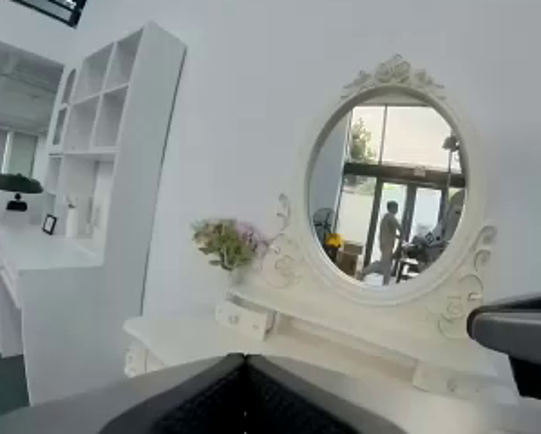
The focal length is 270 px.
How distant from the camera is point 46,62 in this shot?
2.03 meters

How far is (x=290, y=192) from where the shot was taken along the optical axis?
86.7 cm

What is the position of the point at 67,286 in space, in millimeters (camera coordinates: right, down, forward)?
(-808, 279, 902)

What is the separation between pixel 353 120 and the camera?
0.82m

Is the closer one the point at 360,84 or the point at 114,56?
the point at 360,84

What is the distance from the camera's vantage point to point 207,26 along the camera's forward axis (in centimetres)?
116.5

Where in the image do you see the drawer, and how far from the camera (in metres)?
(243, 315), 0.715 metres

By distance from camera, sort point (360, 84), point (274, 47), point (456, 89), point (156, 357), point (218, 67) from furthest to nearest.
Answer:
1. point (218, 67)
2. point (274, 47)
3. point (360, 84)
4. point (456, 89)
5. point (156, 357)

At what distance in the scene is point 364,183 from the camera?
0.80 meters

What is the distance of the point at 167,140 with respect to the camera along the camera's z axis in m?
1.24

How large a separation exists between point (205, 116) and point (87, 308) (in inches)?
38.76

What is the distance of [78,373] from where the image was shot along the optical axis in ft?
3.12

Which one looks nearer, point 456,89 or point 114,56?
point 456,89

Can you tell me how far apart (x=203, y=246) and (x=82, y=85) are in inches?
52.67

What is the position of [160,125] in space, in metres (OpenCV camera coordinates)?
(-0.513, -0.437, 1.191)

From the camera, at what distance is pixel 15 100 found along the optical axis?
2677 millimetres

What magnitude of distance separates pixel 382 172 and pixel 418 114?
20.1cm

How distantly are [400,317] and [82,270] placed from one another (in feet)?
3.81
